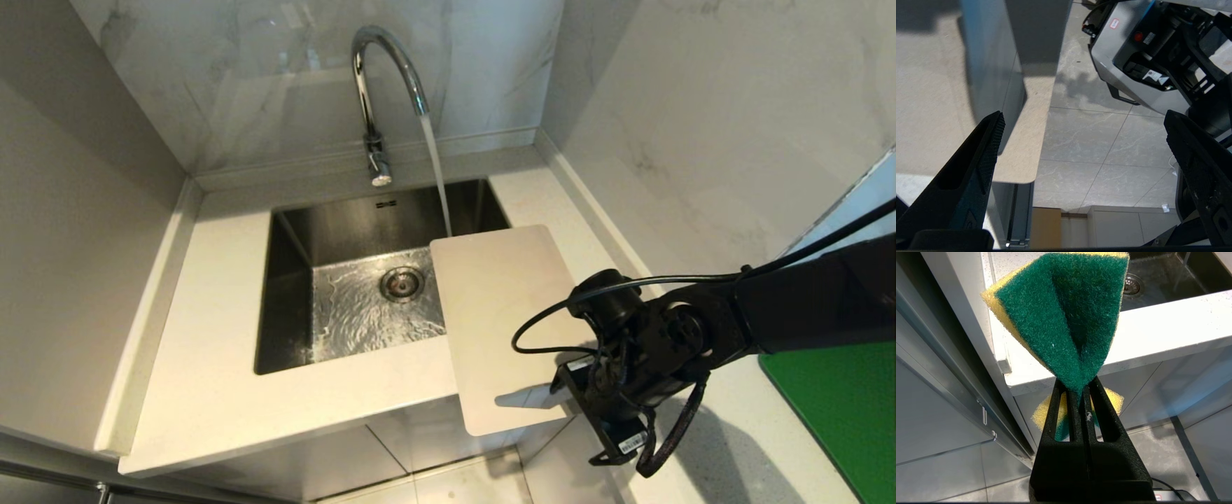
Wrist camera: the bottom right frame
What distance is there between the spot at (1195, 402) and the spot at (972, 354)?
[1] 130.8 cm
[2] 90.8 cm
2
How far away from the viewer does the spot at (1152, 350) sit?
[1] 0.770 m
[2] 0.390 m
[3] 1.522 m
2
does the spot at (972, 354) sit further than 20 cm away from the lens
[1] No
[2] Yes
2
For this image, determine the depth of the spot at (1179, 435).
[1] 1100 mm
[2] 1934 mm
1
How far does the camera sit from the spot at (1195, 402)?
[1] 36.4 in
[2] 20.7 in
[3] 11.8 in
1
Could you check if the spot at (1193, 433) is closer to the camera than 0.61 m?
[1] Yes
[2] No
2
